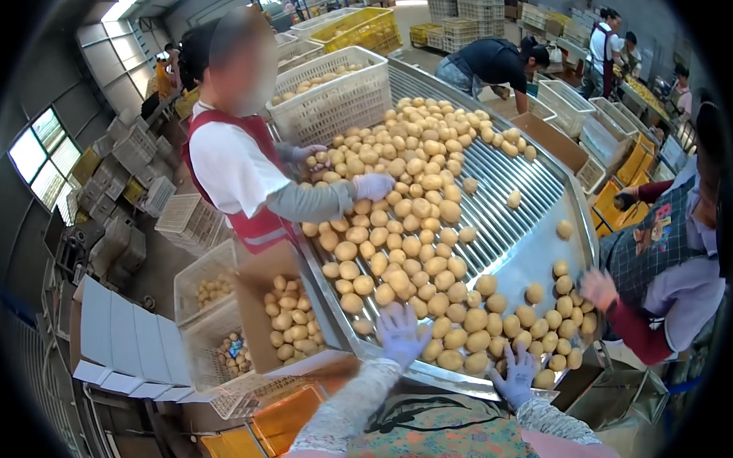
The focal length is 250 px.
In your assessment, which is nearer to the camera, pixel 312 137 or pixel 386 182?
pixel 386 182

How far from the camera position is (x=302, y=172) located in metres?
0.94

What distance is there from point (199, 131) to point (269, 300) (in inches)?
26.11

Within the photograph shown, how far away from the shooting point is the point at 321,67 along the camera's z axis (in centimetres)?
100.0

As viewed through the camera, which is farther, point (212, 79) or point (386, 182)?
point (386, 182)

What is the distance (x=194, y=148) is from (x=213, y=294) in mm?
1111

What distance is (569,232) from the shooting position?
632mm

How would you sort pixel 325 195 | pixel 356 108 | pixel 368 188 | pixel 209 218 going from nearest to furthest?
pixel 325 195 → pixel 368 188 → pixel 356 108 → pixel 209 218

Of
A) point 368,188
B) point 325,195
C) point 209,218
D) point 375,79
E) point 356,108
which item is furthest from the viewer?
point 209,218

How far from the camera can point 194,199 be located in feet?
4.97

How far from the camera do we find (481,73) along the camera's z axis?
1152mm

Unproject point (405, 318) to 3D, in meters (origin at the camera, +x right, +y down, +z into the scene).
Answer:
(0.098, 0.227, 0.585)

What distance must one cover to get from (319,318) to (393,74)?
143.1 cm

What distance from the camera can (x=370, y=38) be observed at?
1.18 metres

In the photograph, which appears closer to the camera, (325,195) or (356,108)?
(325,195)

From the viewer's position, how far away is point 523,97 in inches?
47.92

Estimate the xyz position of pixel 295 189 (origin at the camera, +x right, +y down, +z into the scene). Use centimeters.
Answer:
(-17.9, -10.0, 59.6)

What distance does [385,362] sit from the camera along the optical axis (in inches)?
18.50

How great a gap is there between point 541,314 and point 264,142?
0.94 meters

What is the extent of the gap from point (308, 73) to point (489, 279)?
3.836ft

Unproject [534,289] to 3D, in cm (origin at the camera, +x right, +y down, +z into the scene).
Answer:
(47.7, 17.5, 55.9)

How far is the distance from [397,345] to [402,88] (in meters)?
1.29

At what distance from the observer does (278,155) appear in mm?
857
